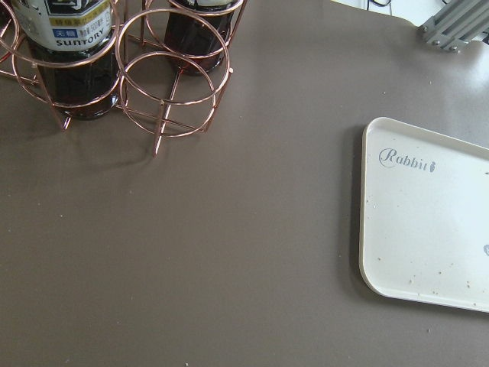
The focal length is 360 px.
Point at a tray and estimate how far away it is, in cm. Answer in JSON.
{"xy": [425, 209], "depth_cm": 44.6}
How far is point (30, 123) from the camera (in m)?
0.339
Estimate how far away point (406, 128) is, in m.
0.464
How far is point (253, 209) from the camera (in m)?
0.381
